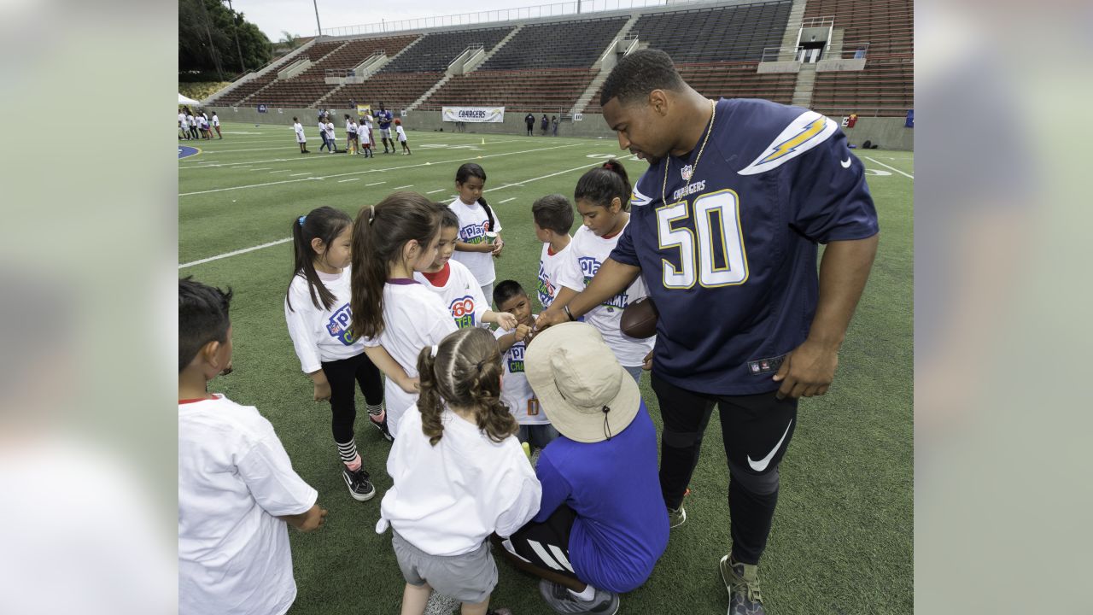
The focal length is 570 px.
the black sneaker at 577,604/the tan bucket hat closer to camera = tan bucket hat
